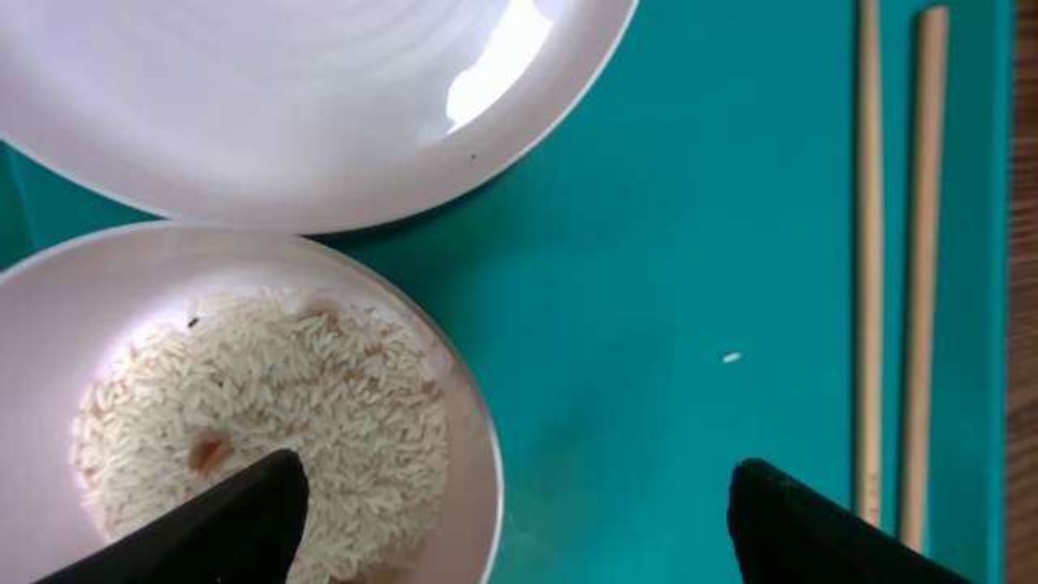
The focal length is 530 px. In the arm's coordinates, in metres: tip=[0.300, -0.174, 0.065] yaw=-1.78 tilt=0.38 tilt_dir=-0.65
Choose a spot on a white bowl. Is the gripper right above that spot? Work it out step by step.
White bowl: at (117, 278)
Going straight down, the gripper lands at: (492, 413)
Gap right in the image ≈ -0.084 m
Gap up in the image ≈ 0.034 m
Image right, in the arm's axes = (cos(yaw), sin(yaw)) = (cos(-1.78), sin(-1.78)) = (-0.208, -0.978)
Image up, in the arm's axes = (-sin(yaw), cos(yaw)) = (0.978, -0.208)
Move = gap right × image right + gap up × image up = -0.084 × (-0.208, -0.978) + 0.034 × (0.978, -0.208) = (0.051, 0.075) m
Goal = tip + move = (0.300, -0.174) + (0.051, 0.075) = (0.351, -0.099) m
Distance to move = √(0.051² + 0.075²) = 0.091 m
Lined up (within 0.02 m)? 0.091 ≥ 0.02, so no
